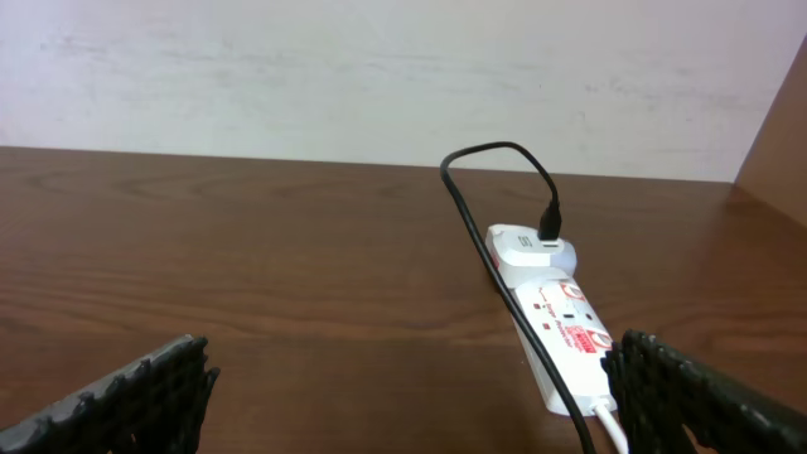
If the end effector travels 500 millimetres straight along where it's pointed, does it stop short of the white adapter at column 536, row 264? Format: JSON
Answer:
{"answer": false}
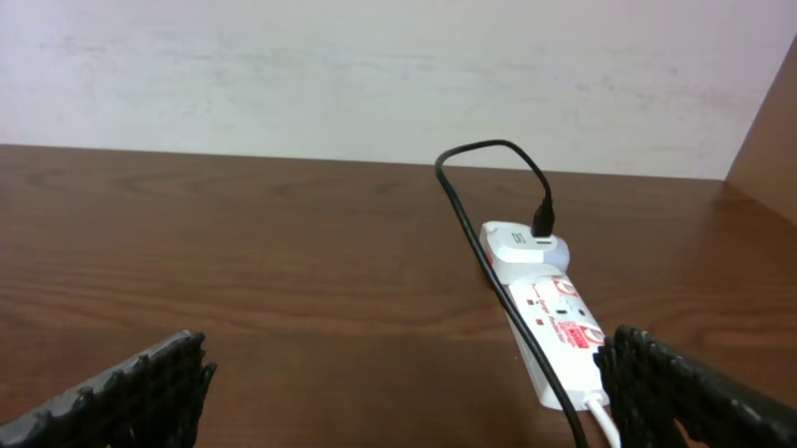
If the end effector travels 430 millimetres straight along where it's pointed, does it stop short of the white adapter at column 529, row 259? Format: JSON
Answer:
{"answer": false}
